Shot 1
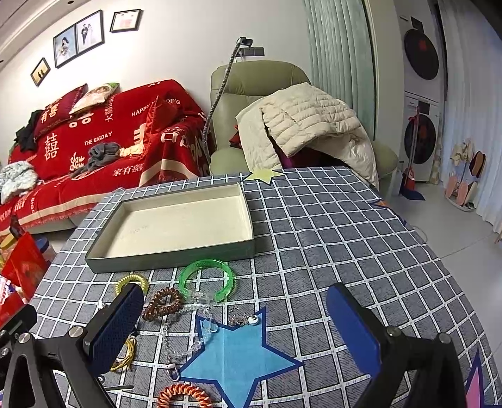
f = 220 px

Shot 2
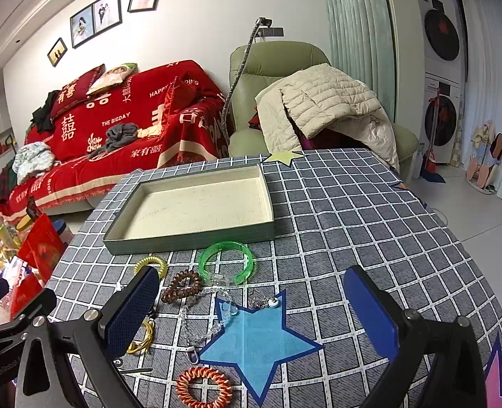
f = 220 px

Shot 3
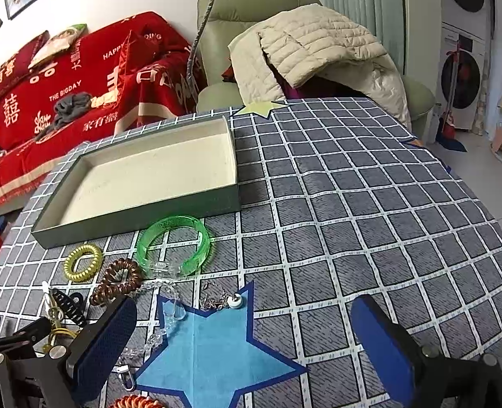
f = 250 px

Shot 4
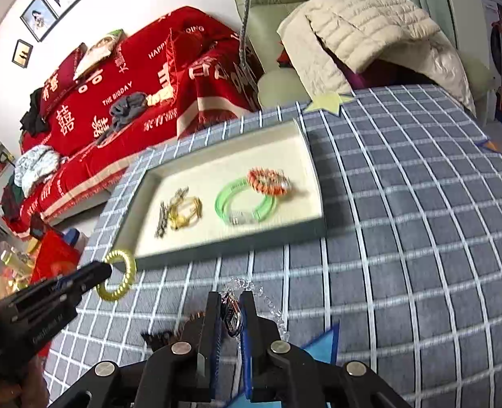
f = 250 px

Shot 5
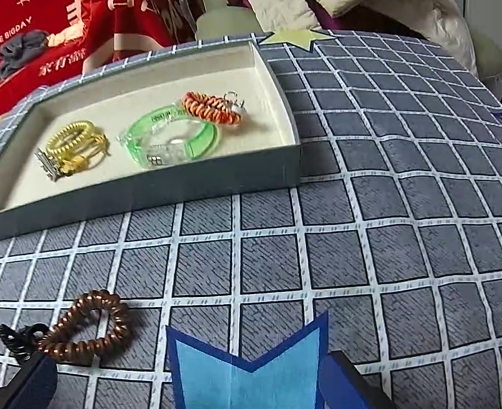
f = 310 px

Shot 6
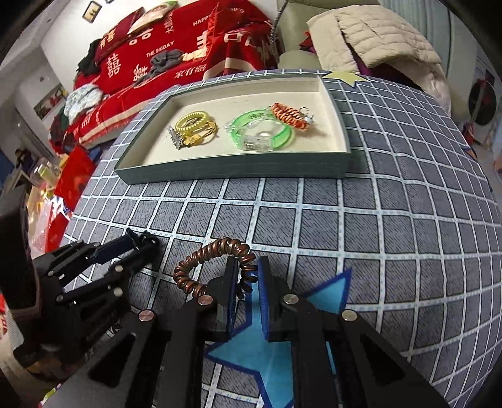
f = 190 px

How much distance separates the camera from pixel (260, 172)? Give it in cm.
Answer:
Pixel (260, 172) sits about 19.0 cm away.
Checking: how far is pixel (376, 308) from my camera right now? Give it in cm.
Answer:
I'd estimate 11.1 cm.
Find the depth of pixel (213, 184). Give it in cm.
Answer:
20.8 cm from the camera.
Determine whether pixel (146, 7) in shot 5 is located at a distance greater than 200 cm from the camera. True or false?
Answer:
false
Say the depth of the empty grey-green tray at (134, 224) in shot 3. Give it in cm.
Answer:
Close to 26.5 cm.
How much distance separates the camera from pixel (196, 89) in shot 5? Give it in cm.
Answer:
That's 32.5 cm.
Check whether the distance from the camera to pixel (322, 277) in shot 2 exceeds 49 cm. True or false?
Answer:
false
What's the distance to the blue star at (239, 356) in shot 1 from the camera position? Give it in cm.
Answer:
18.7 cm.
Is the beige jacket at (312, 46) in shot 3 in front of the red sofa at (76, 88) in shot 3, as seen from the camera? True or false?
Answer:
true
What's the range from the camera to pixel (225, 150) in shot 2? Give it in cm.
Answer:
About 123.2 cm from the camera.
